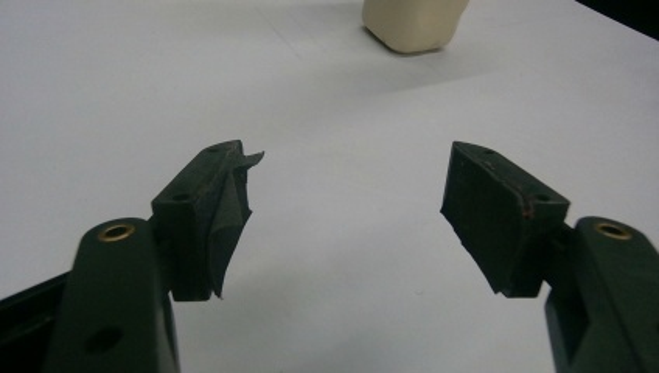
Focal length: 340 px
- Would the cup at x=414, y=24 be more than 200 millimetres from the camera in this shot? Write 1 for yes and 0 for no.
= 1
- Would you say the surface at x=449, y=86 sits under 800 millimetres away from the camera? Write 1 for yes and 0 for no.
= 1
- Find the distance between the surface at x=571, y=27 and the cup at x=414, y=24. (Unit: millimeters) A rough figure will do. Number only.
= 316
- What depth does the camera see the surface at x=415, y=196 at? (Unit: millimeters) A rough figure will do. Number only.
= 219
